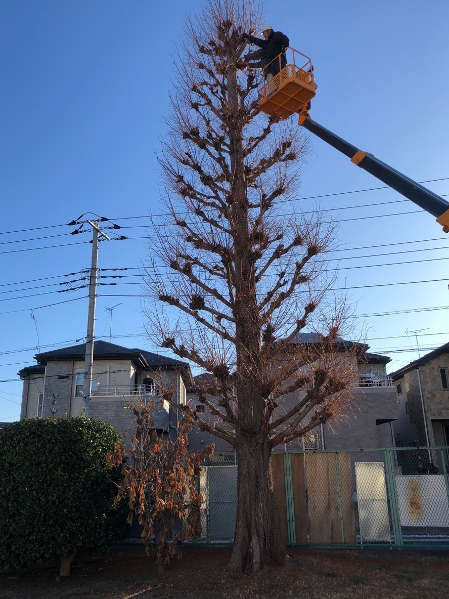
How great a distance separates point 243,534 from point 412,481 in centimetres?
378

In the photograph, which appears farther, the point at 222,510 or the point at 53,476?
the point at 222,510

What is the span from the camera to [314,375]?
334 inches

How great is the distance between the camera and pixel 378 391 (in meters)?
21.1

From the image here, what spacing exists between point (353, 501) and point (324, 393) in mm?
3146

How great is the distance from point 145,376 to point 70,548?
15.7 meters

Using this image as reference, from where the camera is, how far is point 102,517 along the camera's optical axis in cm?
911

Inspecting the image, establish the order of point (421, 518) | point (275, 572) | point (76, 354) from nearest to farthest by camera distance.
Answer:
point (275, 572), point (421, 518), point (76, 354)

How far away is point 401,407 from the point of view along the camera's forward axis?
27640 millimetres

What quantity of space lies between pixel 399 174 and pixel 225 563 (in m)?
7.71

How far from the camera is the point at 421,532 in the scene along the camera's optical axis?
10230mm

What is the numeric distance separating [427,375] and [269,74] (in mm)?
18101

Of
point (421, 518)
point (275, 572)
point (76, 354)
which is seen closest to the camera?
point (275, 572)

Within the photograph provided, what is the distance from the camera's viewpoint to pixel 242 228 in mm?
10040

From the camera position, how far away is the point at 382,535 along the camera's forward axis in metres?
9.87

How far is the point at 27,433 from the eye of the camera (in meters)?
9.15

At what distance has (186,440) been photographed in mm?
9484

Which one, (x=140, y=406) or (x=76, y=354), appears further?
(x=76, y=354)

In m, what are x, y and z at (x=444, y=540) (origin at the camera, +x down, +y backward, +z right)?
(4.62, -9.71, 4.22)

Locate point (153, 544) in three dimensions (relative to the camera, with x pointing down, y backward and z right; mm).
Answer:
(4872, -10057, -1406)

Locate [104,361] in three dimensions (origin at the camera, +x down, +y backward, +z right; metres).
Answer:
(2.79, -22.53, -5.33)

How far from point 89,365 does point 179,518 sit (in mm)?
6886

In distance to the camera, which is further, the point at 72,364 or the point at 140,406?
the point at 72,364
